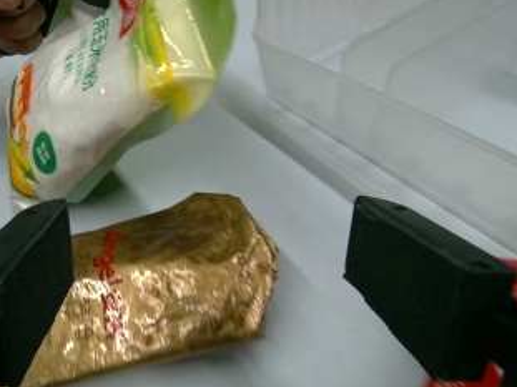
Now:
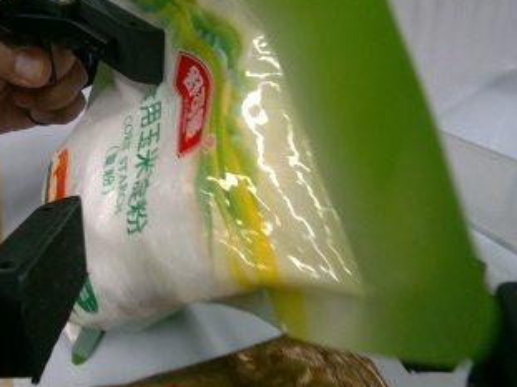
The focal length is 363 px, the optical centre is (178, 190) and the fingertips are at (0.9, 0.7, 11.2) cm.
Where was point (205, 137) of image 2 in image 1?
[136, 19]
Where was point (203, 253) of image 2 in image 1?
[132, 81]
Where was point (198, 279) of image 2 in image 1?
[129, 100]
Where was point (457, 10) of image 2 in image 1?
out of view
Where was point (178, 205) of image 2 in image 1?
[118, 61]
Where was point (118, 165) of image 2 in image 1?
[76, 58]
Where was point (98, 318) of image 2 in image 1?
[57, 173]
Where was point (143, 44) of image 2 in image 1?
out of view
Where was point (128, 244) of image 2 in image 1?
[83, 98]
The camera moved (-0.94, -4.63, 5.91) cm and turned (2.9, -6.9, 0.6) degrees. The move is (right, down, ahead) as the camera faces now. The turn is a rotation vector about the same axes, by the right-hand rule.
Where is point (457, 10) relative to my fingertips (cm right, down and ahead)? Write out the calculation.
Same point in image 1: out of view, so can't triangulate
Depth ≈ 19.5 cm
Right of the camera ≈ 15.2 cm
Down from the camera ≈ -9.8 cm
From the fingertips = (right, down, depth) - fingertips = (15.2, -9.8, 19.5) - (0.9, 0.7, 11.2) = (14.3, -10.5, 8.3) cm
Would the fingertips close on that exact spot? no
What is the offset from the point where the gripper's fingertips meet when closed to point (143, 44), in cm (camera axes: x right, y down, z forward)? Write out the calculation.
Same point in image 1: out of view, so can't triangulate
Depth ≈ 13.5 cm
Right of the camera = (x - centre x) · depth / focal length = (143 - 178) · 13.5 / 363 = -1.3 cm
Down from the camera = (y - centre y) · depth / focal length = (44 - 190) · 13.5 / 363 = -5.4 cm
From the fingertips = (right, down, depth) - fingertips = (-1.3, -5.4, 13.5) - (0.9, 0.7, 11.2) = (-2.2, -6.1, 2.3) cm
Would the fingertips close on that exact spot? no
